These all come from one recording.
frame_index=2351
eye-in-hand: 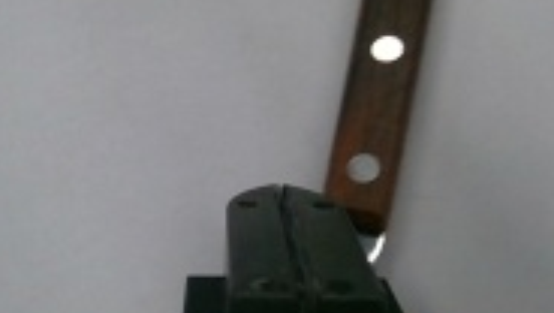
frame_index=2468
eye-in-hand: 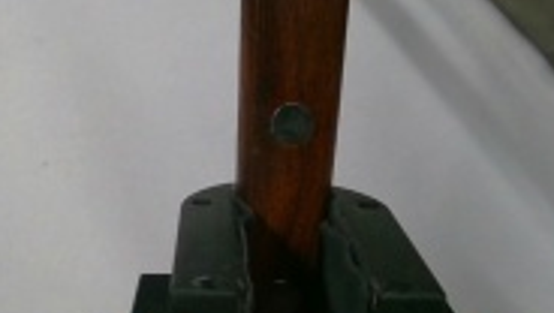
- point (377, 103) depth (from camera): 189 mm.
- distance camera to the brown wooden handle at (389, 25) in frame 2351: 139 mm.
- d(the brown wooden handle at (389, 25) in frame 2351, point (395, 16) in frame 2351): 3 mm.
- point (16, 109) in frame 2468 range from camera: 192 mm.
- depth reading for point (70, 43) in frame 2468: 199 mm.
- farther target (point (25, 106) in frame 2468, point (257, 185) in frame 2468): Point (25, 106) in frame 2468.
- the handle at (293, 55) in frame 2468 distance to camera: 79 mm.
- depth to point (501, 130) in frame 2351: 138 mm.
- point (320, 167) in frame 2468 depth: 85 mm.
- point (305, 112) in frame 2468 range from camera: 82 mm.
